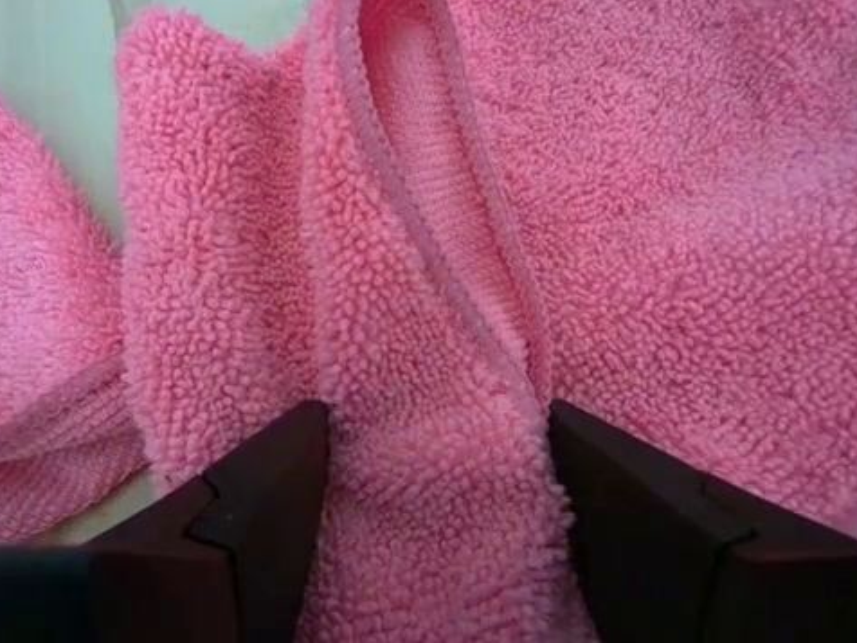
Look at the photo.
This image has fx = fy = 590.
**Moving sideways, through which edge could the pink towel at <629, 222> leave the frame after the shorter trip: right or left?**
Right.

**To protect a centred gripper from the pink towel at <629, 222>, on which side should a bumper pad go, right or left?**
Right.

